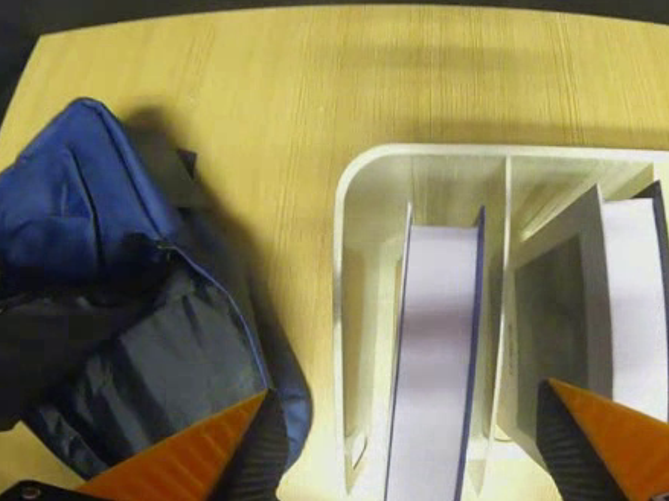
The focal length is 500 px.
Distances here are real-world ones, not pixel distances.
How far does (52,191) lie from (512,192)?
0.357 metres

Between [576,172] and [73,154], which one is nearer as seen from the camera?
[576,172]

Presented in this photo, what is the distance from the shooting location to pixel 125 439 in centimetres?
38.9

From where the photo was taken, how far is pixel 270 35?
1.534 feet

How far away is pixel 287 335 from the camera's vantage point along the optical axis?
1.413 ft

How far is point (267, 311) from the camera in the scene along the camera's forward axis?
43.5cm

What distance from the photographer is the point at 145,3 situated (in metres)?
0.445

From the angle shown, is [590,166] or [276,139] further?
[276,139]

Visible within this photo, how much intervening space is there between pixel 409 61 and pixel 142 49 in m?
0.306

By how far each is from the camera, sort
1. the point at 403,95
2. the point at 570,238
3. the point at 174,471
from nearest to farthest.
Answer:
the point at 174,471, the point at 570,238, the point at 403,95

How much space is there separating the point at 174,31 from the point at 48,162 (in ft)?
0.798

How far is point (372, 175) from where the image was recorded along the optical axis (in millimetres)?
259

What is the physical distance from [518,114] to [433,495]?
1.243ft

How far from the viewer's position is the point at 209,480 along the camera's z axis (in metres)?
0.103

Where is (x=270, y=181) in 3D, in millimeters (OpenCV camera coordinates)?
(-60, -71, 449)

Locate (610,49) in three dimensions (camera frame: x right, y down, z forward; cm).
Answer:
(28.1, -22.9, 40.5)

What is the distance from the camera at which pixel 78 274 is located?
1.199 ft

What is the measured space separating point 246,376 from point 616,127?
419mm

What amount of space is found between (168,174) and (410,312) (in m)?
0.296

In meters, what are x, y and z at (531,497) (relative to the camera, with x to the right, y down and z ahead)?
(0.166, 0.259, 0.366)

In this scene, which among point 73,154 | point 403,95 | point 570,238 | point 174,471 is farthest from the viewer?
point 403,95

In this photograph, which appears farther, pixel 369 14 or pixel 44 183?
pixel 369 14

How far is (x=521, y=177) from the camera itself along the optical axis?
25.3 cm
